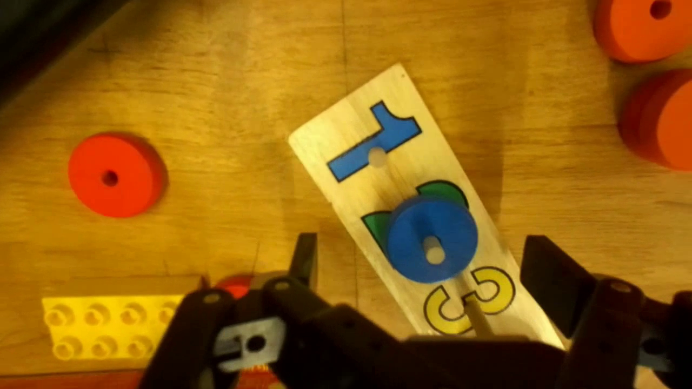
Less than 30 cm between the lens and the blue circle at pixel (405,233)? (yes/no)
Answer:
Yes.
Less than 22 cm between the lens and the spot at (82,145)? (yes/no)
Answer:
Yes.
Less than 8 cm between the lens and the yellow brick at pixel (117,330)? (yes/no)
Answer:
No.
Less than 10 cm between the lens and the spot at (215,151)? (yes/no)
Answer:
No.
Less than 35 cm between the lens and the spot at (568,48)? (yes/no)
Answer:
Yes.
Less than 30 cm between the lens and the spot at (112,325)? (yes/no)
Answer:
Yes.
